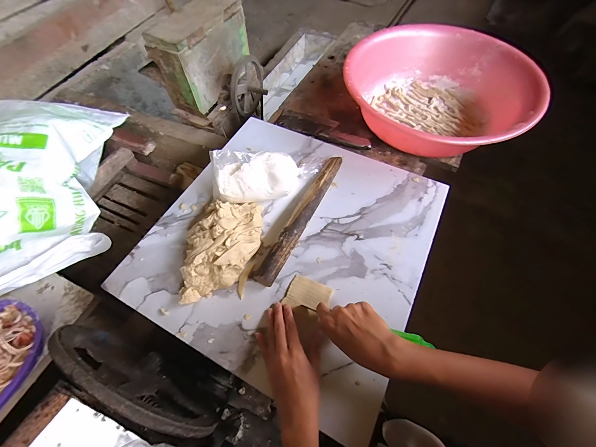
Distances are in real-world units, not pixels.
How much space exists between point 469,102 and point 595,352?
1.25 m

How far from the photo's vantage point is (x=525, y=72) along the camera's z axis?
0.57 metres

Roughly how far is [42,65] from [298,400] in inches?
62.56

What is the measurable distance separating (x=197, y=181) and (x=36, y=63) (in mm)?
1157

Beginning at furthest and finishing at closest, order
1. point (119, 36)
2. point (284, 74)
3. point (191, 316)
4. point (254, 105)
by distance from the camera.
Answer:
point (284, 74)
point (119, 36)
point (254, 105)
point (191, 316)

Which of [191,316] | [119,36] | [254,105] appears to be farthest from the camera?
[119,36]

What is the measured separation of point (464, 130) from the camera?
624mm

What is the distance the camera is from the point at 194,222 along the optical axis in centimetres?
52.5

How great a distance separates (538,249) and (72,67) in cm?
241.1

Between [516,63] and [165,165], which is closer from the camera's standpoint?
[516,63]

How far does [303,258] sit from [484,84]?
629mm

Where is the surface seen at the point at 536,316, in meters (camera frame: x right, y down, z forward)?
(1.089, 0.424, 1.199)

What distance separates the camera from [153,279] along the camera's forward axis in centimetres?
47.0

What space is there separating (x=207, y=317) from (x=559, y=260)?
165.0cm

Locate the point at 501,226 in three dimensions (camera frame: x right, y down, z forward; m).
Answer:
(1.125, 0.016, 1.452)

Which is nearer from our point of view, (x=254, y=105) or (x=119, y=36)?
(x=254, y=105)

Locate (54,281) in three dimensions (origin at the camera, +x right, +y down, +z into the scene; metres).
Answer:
(-0.636, 0.151, 0.684)

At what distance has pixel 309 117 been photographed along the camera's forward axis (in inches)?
26.64

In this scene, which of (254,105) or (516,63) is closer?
(516,63)

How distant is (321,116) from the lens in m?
0.68

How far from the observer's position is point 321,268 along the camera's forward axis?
472 millimetres

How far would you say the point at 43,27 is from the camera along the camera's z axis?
1.06 metres

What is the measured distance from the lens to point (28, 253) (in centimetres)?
63.9
